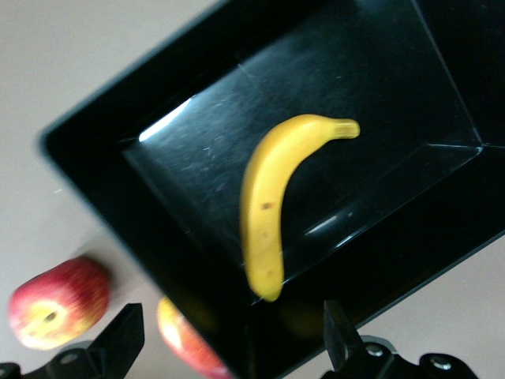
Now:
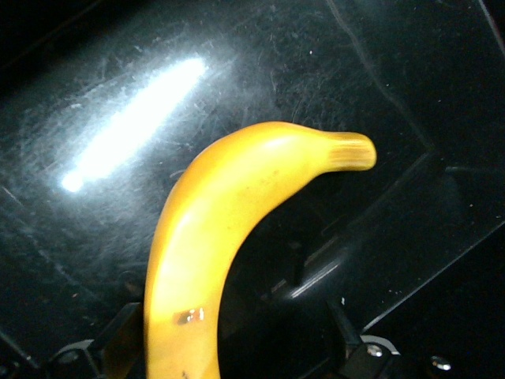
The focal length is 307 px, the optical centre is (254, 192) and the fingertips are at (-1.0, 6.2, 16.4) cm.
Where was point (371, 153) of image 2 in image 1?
[356, 129]
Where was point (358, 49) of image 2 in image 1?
[366, 74]
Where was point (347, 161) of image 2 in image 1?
[343, 133]
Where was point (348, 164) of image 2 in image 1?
[344, 135]
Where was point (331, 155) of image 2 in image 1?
[335, 131]
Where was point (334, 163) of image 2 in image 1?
[336, 134]
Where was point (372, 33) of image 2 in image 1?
[374, 66]
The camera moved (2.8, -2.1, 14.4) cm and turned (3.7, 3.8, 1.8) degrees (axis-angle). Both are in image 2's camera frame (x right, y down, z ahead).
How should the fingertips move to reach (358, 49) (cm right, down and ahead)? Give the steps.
Match in image 1: (366, 74)
Lens distortion: small
With the camera's turn undone = (366, 74) rotated by (-3.7, -3.8, -1.8) degrees = (338, 95)
Shift in y = 95 - 49 = 46 px
Pixels from centre = 95 - 192 = -97 px
Depth = (focal length * move down - pixels from centre * move ahead) / shift = (307 * (-2.1) - (-97) * 14.4) / 46 = (-644.7 - (-1396.8)) / 46 = 752.1 / 46 = 16.4 cm
Right of the camera = (x - centre x) * depth / focal length = (358 - 254) * 16.4 / 307 = 5.6 cm
Down from the camera = (y - centre y) * depth / focal length = (49 - 192) * 16.4 / 307 = -7.6 cm
Offset = (right, down, depth) - fingertips = (5.6, -7.6, 16.4) - (-1.0, 6.2, 16.4) = (6.6, -13.8, 0.0) cm
Would the fingertips close on that exact spot? no
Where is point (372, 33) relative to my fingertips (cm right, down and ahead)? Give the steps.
Match in image 1: (374, 66)
Lens distortion: small
With the camera's turn undone = (374, 66) rotated by (-3.7, -3.8, -1.8) degrees = (345, 88)
Shift in y = 88 - 33 = 55 px
Pixels from centre = 88 - 192 = -104 px
Depth = (focal length * move down - pixels from centre * move ahead) / shift = (307 * (-2.1) - (-104) * 14.4) / 55 = (-644.7 - (-1497.6)) / 55 = 852.9 / 55 = 15.5 cm
Right of the camera = (x - centre x) * depth / focal length = (372 - 254) * 15.5 / 307 = 6.0 cm
Down from the camera = (y - centre y) * depth / focal length = (33 - 192) * 15.5 / 307 = -8.0 cm
Offset = (right, down, depth) - fingertips = (6.0, -8.0, 15.5) - (-1.0, 6.2, 16.4) = (7.0, -14.2, -0.9) cm
Would the fingertips close on that exact spot? no
